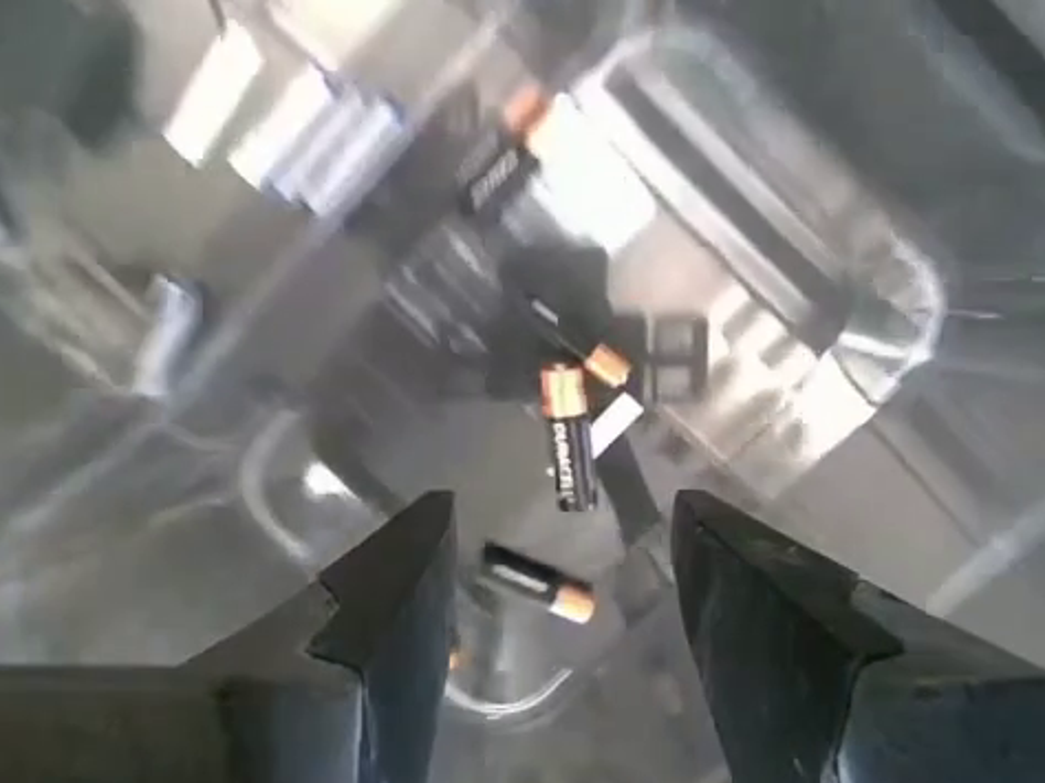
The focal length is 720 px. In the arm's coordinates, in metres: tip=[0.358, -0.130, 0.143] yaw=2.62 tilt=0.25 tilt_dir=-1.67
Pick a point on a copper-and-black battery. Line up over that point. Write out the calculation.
Copper-and-black battery: pixel (561, 376)
Going straight down, the gripper lands at: (561, 403)
Offset right in the image ≈ 0.000 m
Offset up in the image ≈ 0.009 m
Image right, in the arm's axes = (cos(yaw), sin(yaw)) = (cos(2.62), sin(2.62)) = (-0.867, 0.498)
Image up, in the arm's axes = (-sin(yaw), cos(yaw)) = (-0.498, -0.867)
Move = offset right · image right + offset up · image up = 0.000 · (-0.867, 0.498) + 0.009 · (-0.498, -0.867) = (-0.004, -0.008) m
New position = tip + move = (0.358, -0.130) + (-0.004, -0.008) = (0.354, -0.138) m
Distance to move = √((-0.004)² + (-0.008)²) = 0.009 m
Lined up before moving (within 0.02 m)? 0.009 < 0.02, so yes
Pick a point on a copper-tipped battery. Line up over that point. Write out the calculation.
Copper-tipped battery: pixel (521, 574)
Going straight down, the gripper lands at: (561, 403)
Offset right in the image ≈ -0.014 m
Offset up in the image ≈ -0.064 m
Image right, in the arm's axes = (cos(yaw), sin(yaw)) = (cos(2.62), sin(2.62)) = (-0.867, 0.498)
Image up, in the arm's axes = (-sin(yaw), cos(yaw)) = (-0.498, -0.867)
Move = offset right · image right + offset up · image up = -0.014 · (-0.867, 0.498) + (-0.064) · (-0.498, -0.867) = (0.044, 0.049) m
New position = tip + move = (0.358, -0.130) + (0.044, 0.049) = (0.402, -0.081) m
Distance to move = √(0.044² + 0.049²) = 0.066 m
Lined up before moving (within 0.02 m)? 0.066 ≥ 0.02, so no
